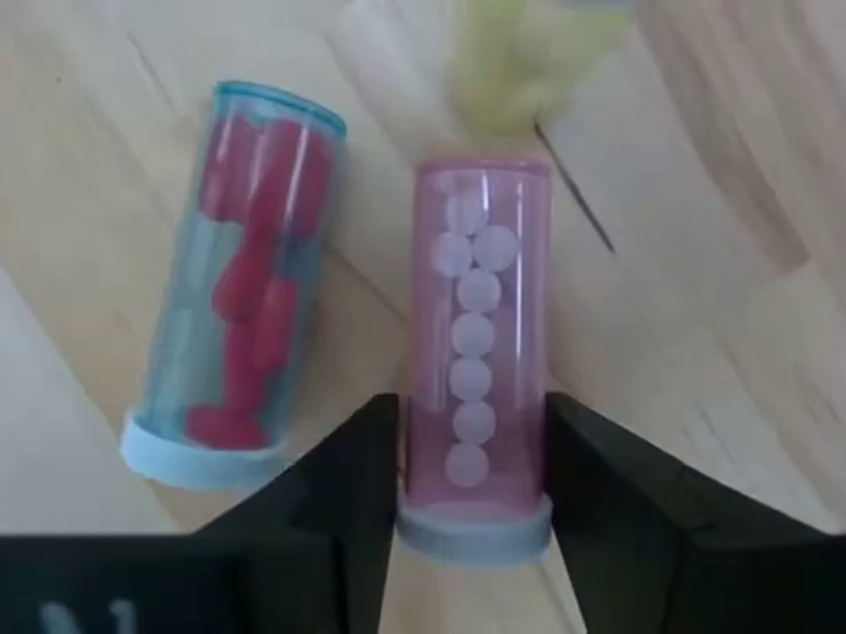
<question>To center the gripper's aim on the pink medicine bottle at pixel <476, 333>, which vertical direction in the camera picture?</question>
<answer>Up.</answer>
